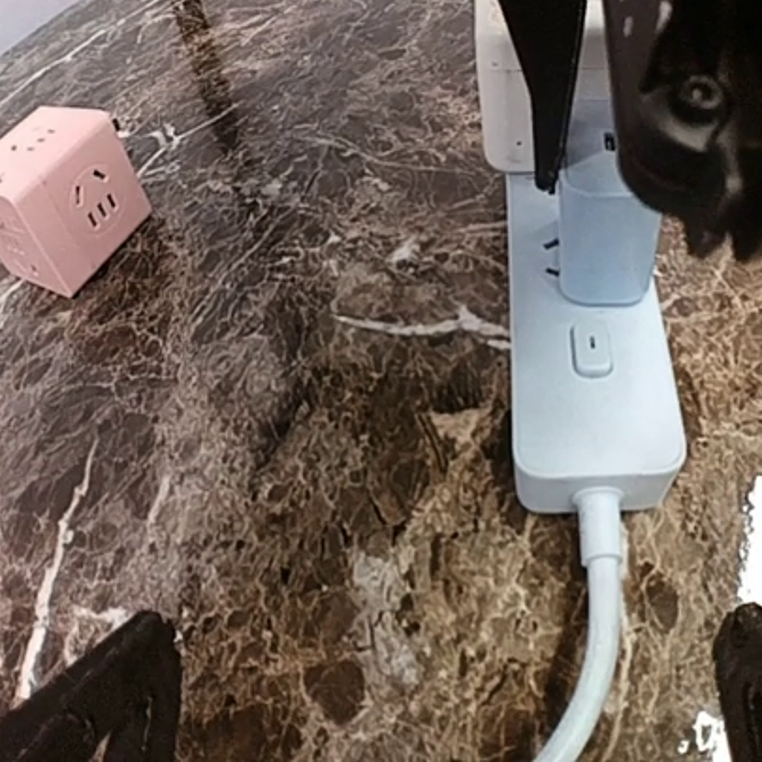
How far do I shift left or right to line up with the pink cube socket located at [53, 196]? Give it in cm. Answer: 15.8 centimetres to the left.
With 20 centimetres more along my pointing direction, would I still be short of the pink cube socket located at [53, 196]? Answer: No.
